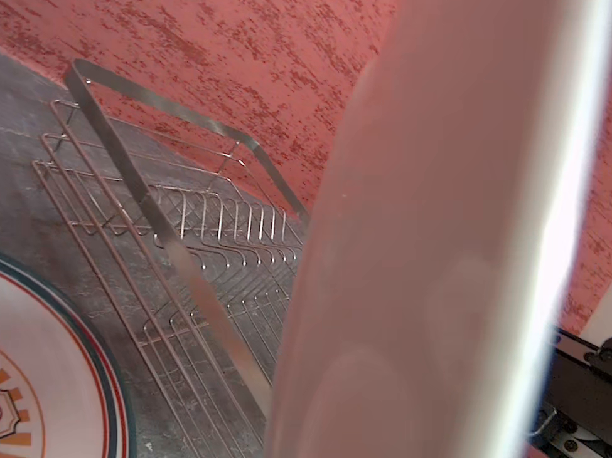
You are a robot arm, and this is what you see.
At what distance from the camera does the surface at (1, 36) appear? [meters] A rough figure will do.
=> roughly 0.47 meters
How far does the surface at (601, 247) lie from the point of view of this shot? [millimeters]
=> roughly 732 millimeters
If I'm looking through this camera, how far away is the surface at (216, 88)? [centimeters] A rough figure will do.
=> roughly 64 centimeters
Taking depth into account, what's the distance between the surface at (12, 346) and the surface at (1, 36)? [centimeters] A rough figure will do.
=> roughly 40 centimeters
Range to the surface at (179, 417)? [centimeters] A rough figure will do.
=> roughly 32 centimeters
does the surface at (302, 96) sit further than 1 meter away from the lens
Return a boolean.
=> false
